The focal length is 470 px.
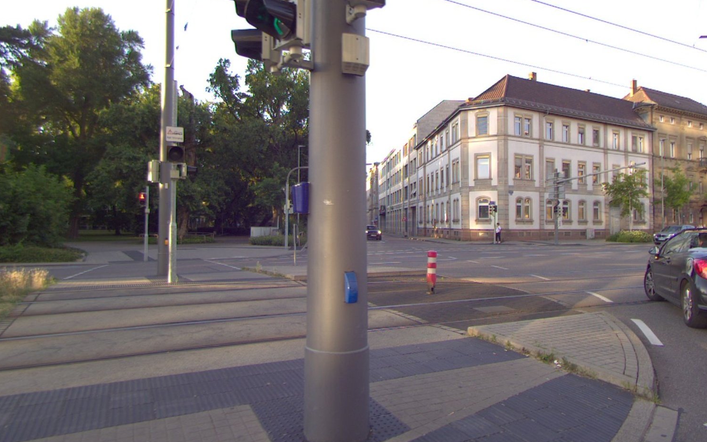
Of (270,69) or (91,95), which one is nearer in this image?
(270,69)

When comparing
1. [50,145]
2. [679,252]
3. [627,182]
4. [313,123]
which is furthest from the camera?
[627,182]

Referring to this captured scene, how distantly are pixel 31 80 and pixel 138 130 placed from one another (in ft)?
42.7

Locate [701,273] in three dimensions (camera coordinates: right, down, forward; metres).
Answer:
(4.50, 0.65, 6.02)

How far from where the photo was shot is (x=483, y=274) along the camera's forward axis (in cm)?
1209

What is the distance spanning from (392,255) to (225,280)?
10.7m

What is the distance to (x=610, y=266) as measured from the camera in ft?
47.6

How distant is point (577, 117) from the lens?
156ft

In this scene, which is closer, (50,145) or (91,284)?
(91,284)

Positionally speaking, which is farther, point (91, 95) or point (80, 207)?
point (80, 207)

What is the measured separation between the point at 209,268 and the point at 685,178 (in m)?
63.6

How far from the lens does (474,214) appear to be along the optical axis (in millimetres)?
43323

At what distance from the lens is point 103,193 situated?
3631 centimetres

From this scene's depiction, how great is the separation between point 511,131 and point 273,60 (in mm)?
42894

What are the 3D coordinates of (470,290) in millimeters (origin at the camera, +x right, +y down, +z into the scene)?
(2305, 1311, 9195)

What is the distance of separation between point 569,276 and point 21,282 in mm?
13181

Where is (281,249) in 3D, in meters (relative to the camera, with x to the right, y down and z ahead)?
(-4.07, 1.54, 26.80)

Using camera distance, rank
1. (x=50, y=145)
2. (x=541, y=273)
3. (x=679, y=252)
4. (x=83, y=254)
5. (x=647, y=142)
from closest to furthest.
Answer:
(x=679, y=252) → (x=541, y=273) → (x=83, y=254) → (x=50, y=145) → (x=647, y=142)

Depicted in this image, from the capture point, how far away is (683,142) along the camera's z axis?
57.1m

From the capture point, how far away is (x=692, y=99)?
6738 centimetres

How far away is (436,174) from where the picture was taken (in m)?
54.3

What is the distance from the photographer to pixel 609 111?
5121 centimetres

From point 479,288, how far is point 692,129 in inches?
2532
